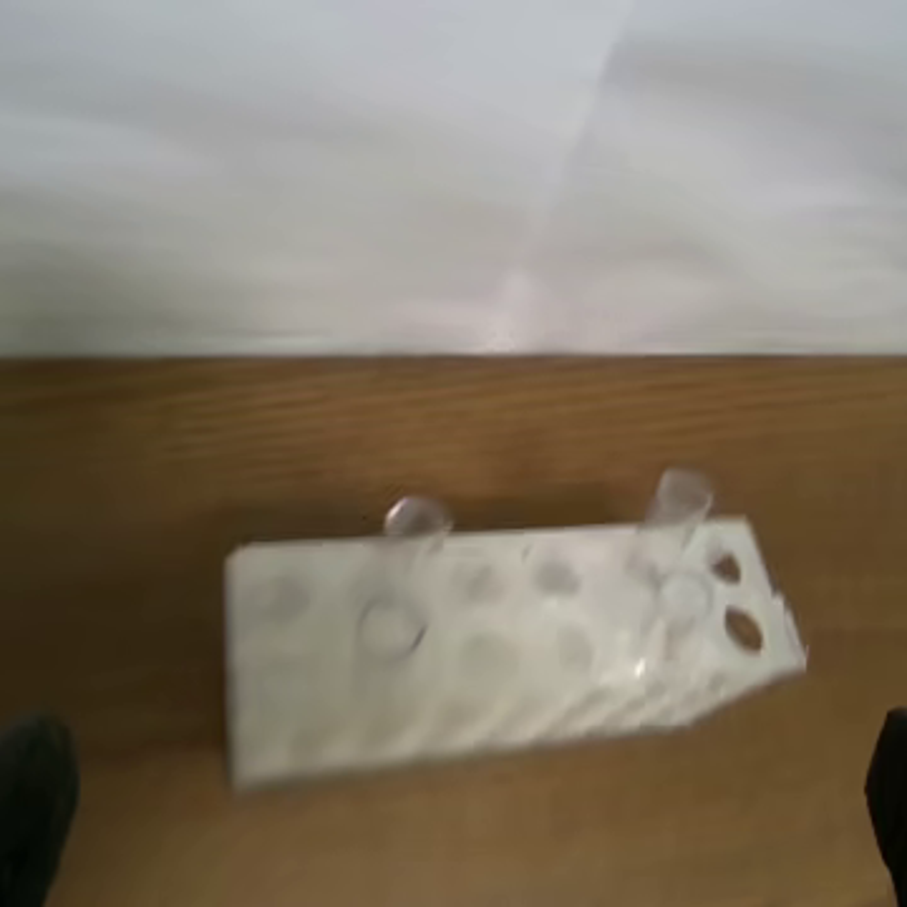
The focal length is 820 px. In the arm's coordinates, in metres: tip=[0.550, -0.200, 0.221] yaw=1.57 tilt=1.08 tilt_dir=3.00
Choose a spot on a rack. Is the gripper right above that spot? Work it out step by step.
Rack: at (484, 661)
Spot straight below the gripper: below the picture
Error right in the picture ≈ 0.034 m
Error up in the picture ≈ 0.064 m
Picture right, in the arm's axes = (cos(yaw), sin(yaw)) = (cos(1.57), sin(1.57)) = (0.001, 1.000)
Picture up, in the arm's axes = (-sin(yaw), cos(yaw)) = (-1.000, 0.001)
Move = error right × picture right + error up × picture up = 0.034 × (0.001, 1.000) + 0.064 × (-1.000, 0.001) = (-0.064, 0.034) m
New position = tip + move = (0.550, -0.200) + (-0.064, 0.034) = (0.486, -0.166) m
Length of the move = √((-0.064)² + 0.034²) = 0.072 m
Lined up (within 0.02 m)? 0.072 ≥ 0.02, so no
